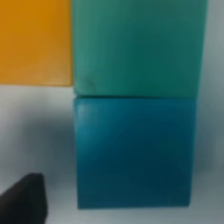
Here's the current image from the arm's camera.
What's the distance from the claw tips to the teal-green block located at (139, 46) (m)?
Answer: 0.060
